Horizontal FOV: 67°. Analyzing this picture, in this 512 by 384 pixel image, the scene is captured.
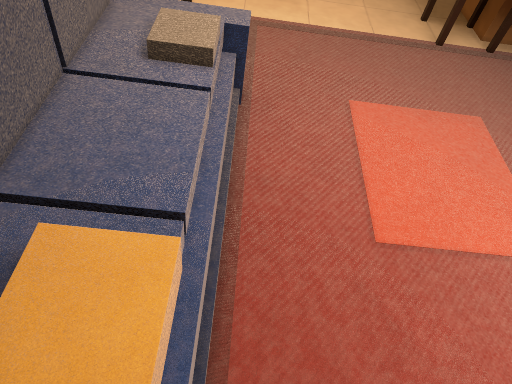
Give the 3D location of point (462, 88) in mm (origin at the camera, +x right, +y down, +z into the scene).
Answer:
(1491, -748, 2789)

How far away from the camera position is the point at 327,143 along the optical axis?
7.266 ft

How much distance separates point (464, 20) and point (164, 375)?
4019 millimetres

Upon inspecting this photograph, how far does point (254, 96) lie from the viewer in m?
2.422

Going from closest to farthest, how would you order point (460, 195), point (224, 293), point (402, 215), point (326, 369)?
point (326, 369) < point (224, 293) < point (402, 215) < point (460, 195)

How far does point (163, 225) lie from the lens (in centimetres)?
112.7

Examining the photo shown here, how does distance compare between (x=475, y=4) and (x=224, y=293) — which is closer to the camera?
(x=224, y=293)

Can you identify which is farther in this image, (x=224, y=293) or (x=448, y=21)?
(x=448, y=21)

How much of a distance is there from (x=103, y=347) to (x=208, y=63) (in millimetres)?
1262

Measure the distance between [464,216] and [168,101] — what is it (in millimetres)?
1549

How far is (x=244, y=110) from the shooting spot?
2.312 meters

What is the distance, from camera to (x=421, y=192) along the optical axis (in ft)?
6.683

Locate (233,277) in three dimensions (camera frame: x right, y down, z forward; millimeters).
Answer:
(-93, 352, 1590)

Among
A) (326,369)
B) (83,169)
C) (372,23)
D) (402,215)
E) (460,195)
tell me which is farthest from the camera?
(372,23)

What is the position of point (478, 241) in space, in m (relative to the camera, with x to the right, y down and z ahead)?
(1.076, 0.239, 1.867)

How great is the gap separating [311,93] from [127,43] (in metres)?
1.225

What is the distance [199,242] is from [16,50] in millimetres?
833

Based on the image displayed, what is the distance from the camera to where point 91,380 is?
2.360 ft

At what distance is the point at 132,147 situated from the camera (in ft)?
4.318

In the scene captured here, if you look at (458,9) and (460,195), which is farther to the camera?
(458,9)

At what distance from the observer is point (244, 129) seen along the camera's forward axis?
2200 mm

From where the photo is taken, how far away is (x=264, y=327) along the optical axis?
1.474 metres

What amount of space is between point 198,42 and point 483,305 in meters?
1.654
